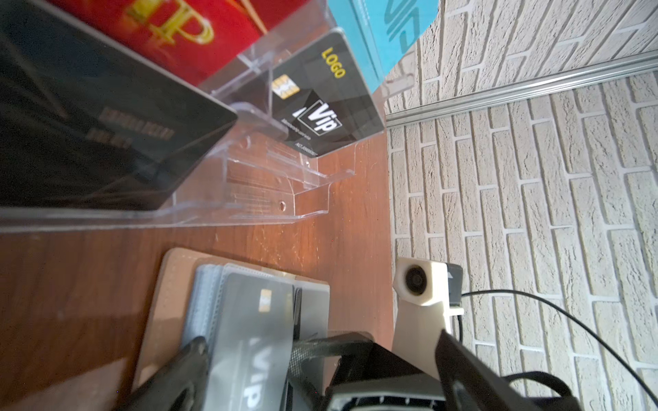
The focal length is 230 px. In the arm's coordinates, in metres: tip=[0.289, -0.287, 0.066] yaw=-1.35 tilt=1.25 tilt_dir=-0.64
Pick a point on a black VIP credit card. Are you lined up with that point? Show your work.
Black VIP credit card: pixel (108, 130)
Where the gripper would land if it went straight down: (240, 335)
Error right in the picture ≈ -0.070 m
Error up in the picture ≈ 0.058 m
Picture right, in the arm's axes = (cos(yaw), sin(yaw)) = (cos(-1.35), sin(-1.35)) = (0.219, -0.976)
Picture up, in the arm's axes = (-sin(yaw), cos(yaw)) = (0.976, 0.219)
Move = error right * picture right + error up * picture up = -0.070 * (0.219, -0.976) + 0.058 * (0.976, 0.219) = (0.041, 0.081) m
Goal = tip + move = (0.289, -0.287) + (0.041, 0.081) = (0.330, -0.206) m
Length of the move = sqrt(0.041^2 + 0.081^2) = 0.091 m
Lined up (within 0.02 m)? 0.091 >= 0.02, so no
